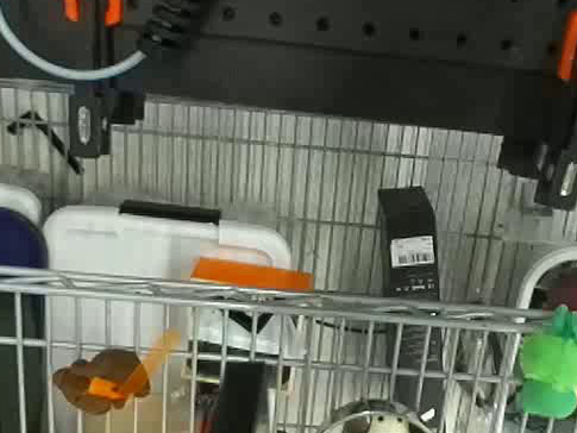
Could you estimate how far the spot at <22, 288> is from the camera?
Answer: 0.592 m
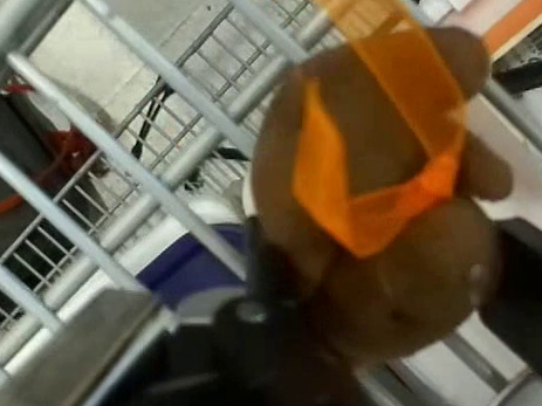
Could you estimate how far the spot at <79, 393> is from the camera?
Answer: 0.101 m
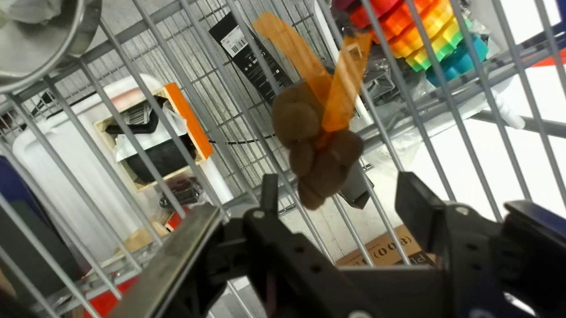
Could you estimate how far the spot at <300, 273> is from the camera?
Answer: 0.086 m
